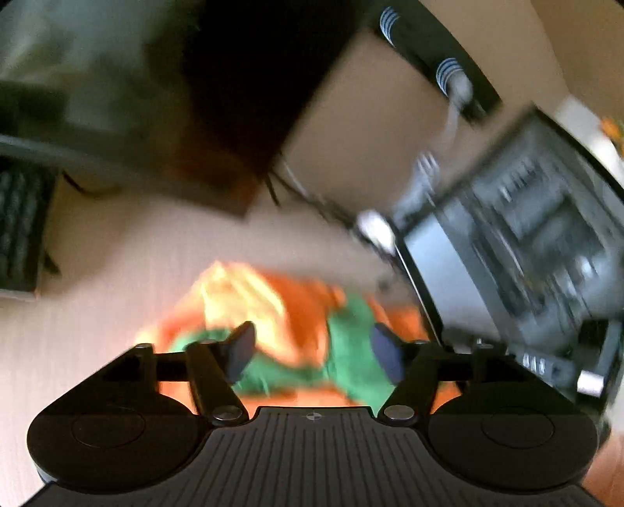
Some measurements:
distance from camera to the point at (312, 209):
0.482 m
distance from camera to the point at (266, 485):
0.039 m
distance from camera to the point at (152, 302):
0.232 m
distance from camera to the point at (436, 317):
0.443 m
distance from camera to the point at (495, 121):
0.408 m
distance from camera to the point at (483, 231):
0.404 m
